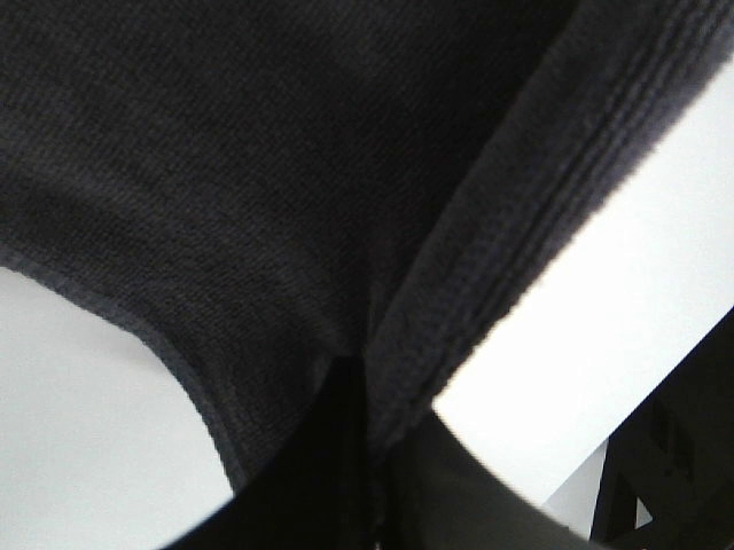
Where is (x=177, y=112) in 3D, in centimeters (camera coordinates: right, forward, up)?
(-3.9, 11.8, 2.8)

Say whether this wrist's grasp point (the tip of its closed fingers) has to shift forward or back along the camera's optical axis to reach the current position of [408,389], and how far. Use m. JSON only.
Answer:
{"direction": "back", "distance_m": 0.031}

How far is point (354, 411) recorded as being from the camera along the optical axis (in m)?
0.093

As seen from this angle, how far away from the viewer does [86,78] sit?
0.114m

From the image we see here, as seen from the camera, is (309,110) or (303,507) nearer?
(303,507)

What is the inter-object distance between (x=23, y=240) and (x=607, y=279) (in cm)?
16.4

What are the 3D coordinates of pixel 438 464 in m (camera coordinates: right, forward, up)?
(0.010, 0.078, -0.029)

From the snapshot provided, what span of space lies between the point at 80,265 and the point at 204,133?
4.0 cm

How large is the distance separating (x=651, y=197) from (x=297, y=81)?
0.386 ft

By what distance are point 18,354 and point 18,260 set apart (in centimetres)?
3.4

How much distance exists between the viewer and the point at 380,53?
0.114m

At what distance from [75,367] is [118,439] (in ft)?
0.091

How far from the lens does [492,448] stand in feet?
0.679

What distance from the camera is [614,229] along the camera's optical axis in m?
0.176

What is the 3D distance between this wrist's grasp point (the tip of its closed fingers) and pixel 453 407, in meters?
0.081

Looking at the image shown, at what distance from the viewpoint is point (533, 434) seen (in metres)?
0.210

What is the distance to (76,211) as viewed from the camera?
0.398ft

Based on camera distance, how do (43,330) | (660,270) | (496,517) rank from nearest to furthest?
(496,517)
(43,330)
(660,270)

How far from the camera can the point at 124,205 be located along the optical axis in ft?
0.400

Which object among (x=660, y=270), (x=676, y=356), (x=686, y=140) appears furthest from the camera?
(x=676, y=356)

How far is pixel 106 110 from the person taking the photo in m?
0.116

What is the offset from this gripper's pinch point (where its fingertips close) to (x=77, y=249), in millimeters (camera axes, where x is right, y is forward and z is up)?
(-62, 2, 32)

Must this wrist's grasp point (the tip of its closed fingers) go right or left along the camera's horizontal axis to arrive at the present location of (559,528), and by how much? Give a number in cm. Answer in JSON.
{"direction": "right", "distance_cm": 2.1}

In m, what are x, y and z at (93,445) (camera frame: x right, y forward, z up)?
(-0.076, 0.161, -0.055)

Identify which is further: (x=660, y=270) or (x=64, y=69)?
(x=660, y=270)
